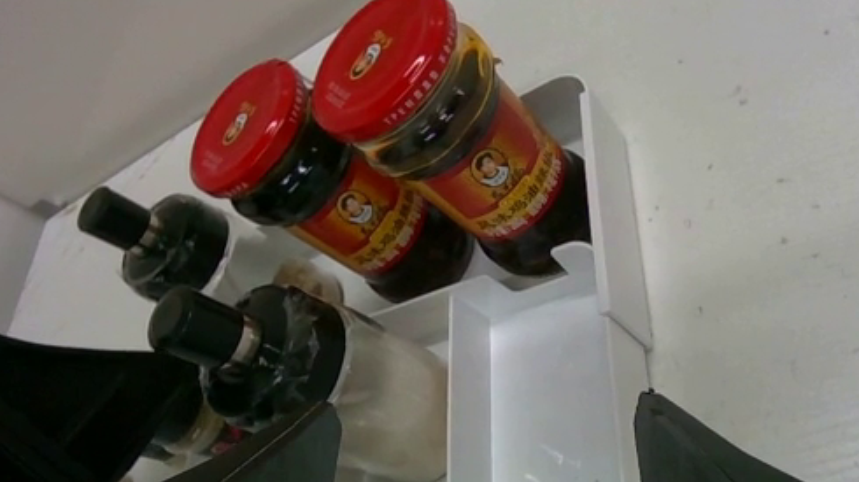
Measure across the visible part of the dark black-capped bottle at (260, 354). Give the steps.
Physical size ≈ 13.0 cm
Endpoints: (152, 315), (445, 423)
Size in pixels = √((445 − 152)² + (423 − 315)²) = 312 px
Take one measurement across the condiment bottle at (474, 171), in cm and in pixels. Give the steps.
Physical size ≈ 13.7 cm
Endpoints: (350, 20), (555, 269)
Size in pixels = √((555 − 350)² + (269 − 20)²) = 323 px
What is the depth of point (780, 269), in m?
0.280
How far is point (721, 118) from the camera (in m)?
0.325
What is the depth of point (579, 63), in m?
0.392
